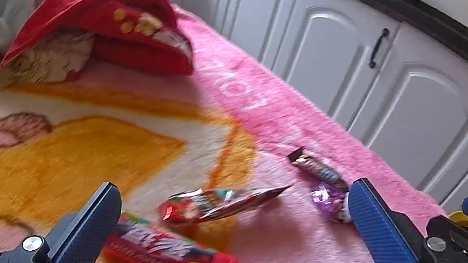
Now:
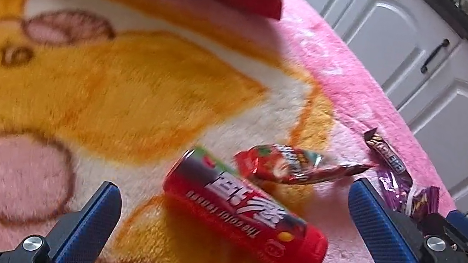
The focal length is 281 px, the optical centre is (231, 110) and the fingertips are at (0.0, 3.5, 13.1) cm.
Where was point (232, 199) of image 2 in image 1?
[142, 243]
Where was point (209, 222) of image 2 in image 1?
out of view
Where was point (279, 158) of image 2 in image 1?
[189, 202]
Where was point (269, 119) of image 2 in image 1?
[187, 169]
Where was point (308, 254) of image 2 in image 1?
out of view
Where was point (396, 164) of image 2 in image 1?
[327, 175]
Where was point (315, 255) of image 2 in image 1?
out of view
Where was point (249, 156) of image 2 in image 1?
[165, 206]
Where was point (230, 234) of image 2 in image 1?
out of view
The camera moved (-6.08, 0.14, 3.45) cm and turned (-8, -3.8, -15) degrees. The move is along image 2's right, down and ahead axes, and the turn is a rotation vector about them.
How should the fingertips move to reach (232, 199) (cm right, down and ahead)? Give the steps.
In image 1: (142, 243)
Lens distortion: too large to triangulate
Depth by eye ≈ 13.1 cm
Right of the camera ≈ 0.0 cm
Down from the camera ≈ 4.3 cm
From the fingertips = (right, down, depth) − fingertips = (0.0, 4.3, 13.1) − (0.0, 3.5, 13.1) = (0.0, 0.8, 0.0) cm
Between the fingers? yes
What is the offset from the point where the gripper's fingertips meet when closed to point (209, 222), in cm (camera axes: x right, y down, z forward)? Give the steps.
In image 1: out of view, so can't triangulate
Depth by eye ≈ 13.2 cm
Right of the camera ≈ -1.1 cm
Down from the camera ≈ 5.6 cm
From the fingertips = (right, down, depth) − fingertips = (-1.1, 5.6, 13.2) − (0.0, 3.5, 13.1) = (-1.1, 2.1, 0.1) cm
Between the fingers? no
